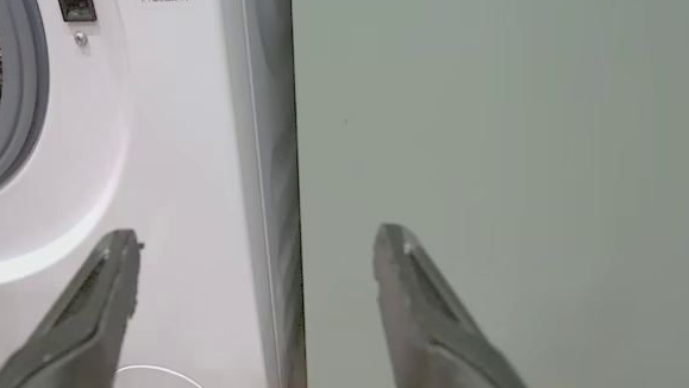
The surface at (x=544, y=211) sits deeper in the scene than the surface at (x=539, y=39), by 7.4 cm.
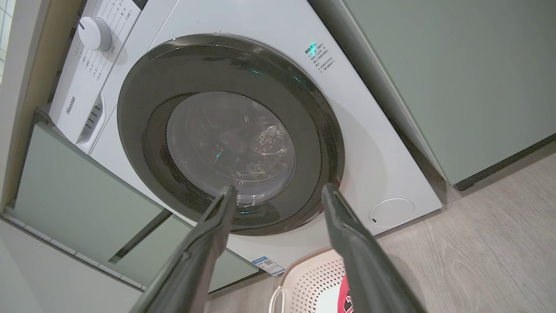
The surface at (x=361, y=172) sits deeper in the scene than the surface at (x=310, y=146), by 6.7 cm.
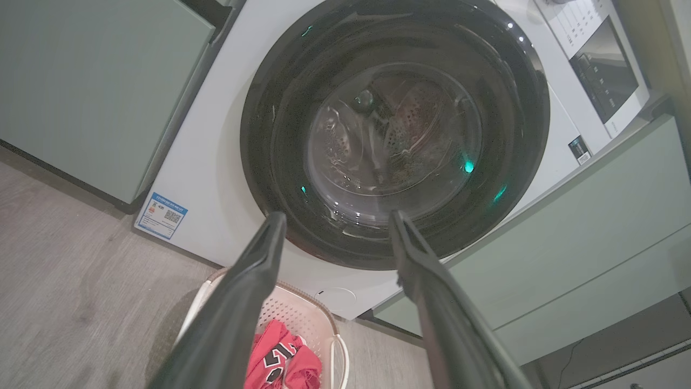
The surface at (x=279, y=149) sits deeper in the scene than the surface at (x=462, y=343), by 37.1 cm.
